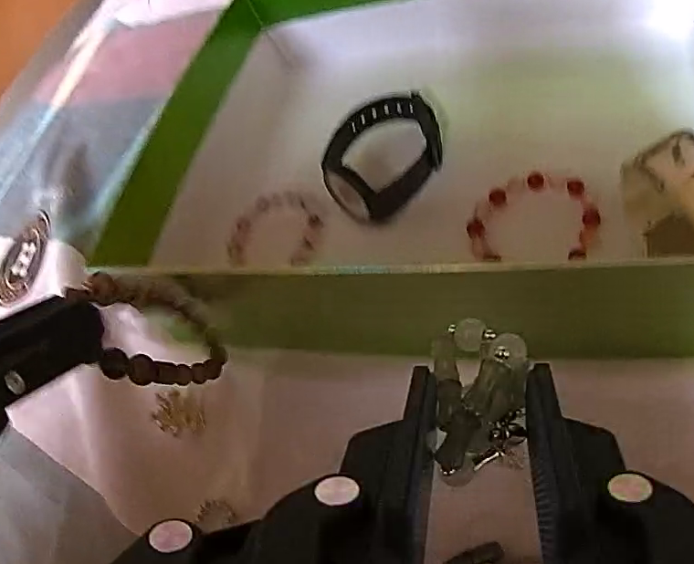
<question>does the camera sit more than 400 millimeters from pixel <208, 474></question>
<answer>No.</answer>
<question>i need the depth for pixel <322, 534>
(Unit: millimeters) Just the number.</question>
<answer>73</answer>
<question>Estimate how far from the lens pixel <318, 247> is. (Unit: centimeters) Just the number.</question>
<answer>27.8</answer>
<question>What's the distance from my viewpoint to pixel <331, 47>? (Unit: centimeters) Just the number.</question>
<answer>34.3</answer>
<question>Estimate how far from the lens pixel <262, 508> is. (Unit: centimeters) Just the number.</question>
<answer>22.3</answer>
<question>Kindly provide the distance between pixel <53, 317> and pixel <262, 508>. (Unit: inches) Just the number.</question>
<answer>4.8</answer>
